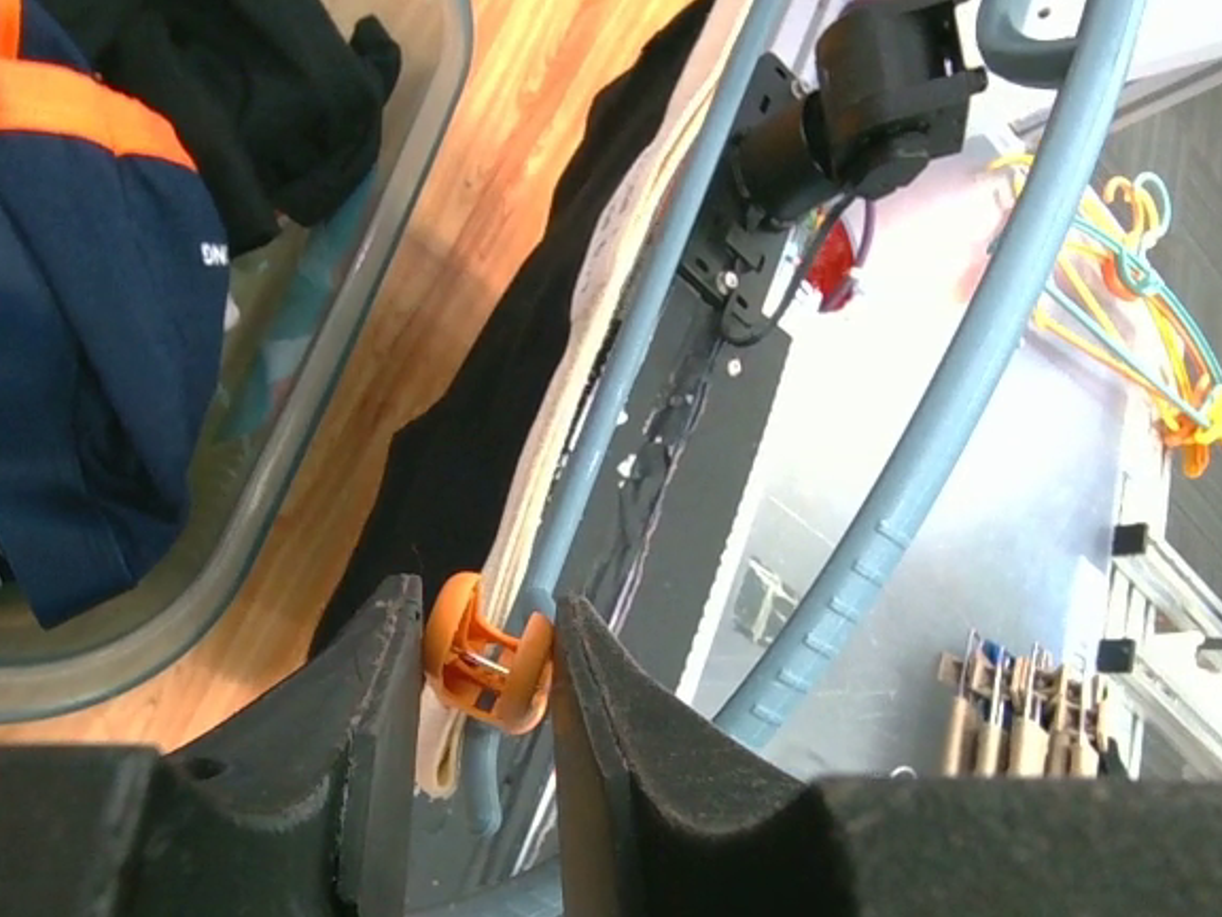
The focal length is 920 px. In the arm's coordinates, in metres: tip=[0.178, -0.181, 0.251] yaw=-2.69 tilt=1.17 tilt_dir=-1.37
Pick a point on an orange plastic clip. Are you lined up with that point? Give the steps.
Orange plastic clip: pixel (486, 669)
Spot straight below the gripper: (181, 655)
Gap right in the picture: about -0.007 m, ignoring height (the point only appears right of the landing spot because of the viewpoint)
Gap up in the picture: about -0.011 m
Picture right, in the arm's axes = (cos(yaw), sin(yaw)) = (cos(-2.69), sin(-2.69)) = (-0.900, -0.436)
Picture up, in the arm's axes = (-sin(yaw), cos(yaw)) = (0.436, -0.900)
Move = gap right * picture right + gap up * picture up = -0.007 * (-0.900, -0.436) + (-0.011) * (0.436, -0.900) = (0.002, 0.013) m
Target = tip + move = (0.178, -0.181) + (0.002, 0.013) = (0.180, -0.168) m
Length of the move = sqrt(0.002^2 + 0.013^2) = 0.013 m
Lined up (within 0.02 m)? 0.013 < 0.02, so yes
